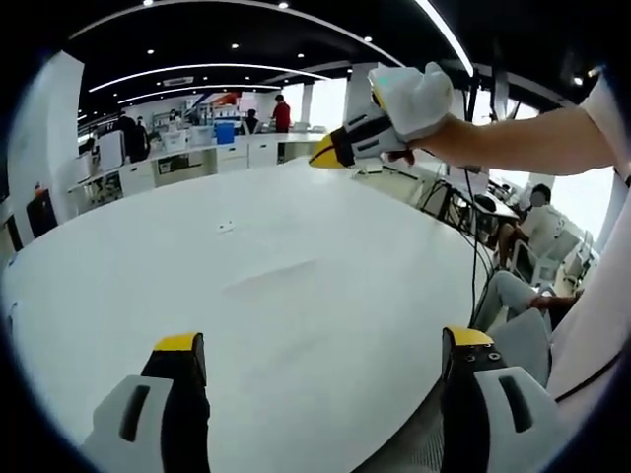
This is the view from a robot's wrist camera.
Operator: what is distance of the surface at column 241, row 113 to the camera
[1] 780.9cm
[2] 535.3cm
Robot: 2
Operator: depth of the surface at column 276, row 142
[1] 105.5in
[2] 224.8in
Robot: 1
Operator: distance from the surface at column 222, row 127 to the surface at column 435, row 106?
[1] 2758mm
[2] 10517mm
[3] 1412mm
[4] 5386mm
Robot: 1
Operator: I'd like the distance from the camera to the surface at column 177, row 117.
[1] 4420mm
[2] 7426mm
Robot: 1
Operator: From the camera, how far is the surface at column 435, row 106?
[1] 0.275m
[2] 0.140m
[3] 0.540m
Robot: 2
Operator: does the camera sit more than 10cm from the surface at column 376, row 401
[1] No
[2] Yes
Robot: 2
